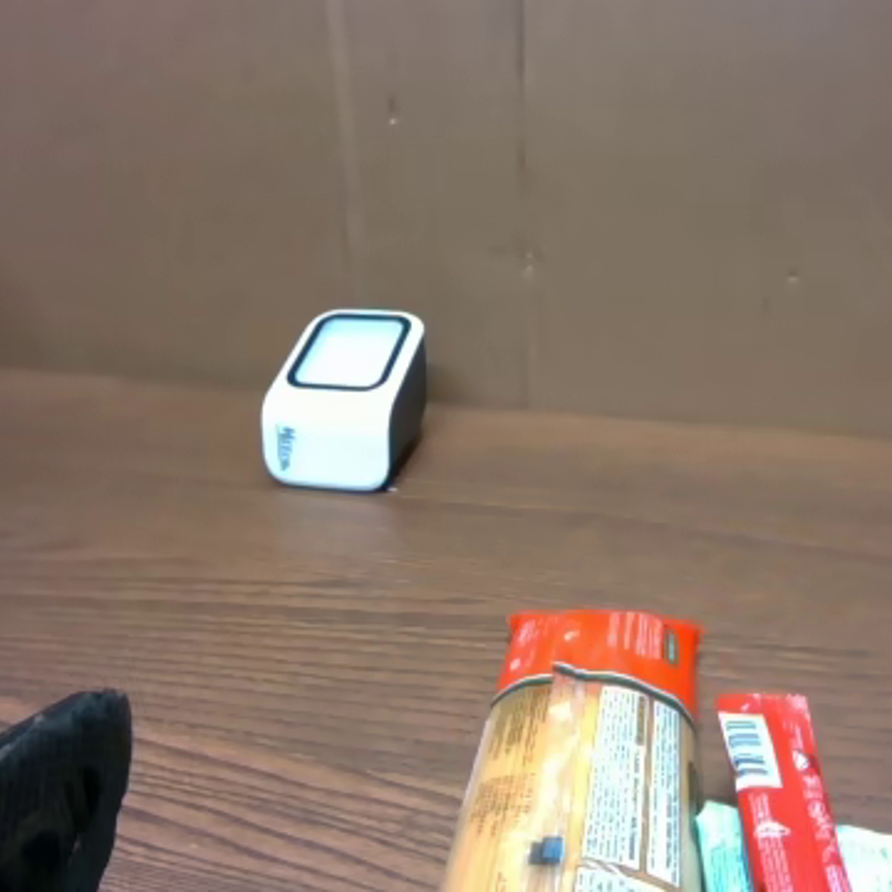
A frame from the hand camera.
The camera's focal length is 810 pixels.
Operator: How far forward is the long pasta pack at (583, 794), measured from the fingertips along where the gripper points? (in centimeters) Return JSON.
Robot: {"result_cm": 12.1}
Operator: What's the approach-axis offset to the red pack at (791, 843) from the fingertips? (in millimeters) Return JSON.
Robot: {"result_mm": 99}
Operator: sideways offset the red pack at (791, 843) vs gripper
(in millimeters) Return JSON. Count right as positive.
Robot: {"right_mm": 82}
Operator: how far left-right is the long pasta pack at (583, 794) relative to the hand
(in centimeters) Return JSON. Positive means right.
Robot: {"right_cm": 2.1}
